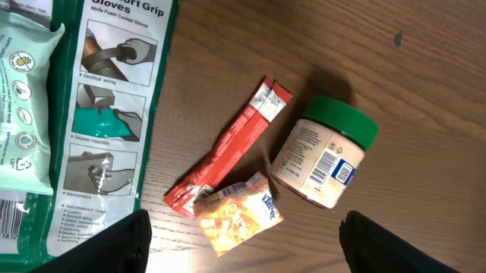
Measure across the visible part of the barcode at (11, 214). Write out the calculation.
Actual span ≈ 2.6 cm
Endpoints: (11, 201), (11, 233)
Apparent span = 233 - 201 = 32 px
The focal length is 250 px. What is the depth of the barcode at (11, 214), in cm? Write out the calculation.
Distance = focal length * actual span / apparent span = 250 * 2.6 / 32 = 20.3 cm
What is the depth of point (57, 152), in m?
0.19
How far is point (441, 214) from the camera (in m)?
0.34
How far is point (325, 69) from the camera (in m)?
0.26
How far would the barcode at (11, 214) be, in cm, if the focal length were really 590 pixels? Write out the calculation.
Distance = focal length * actual span / apparent span = 590 * 2.6 / 32 = 47.9 cm
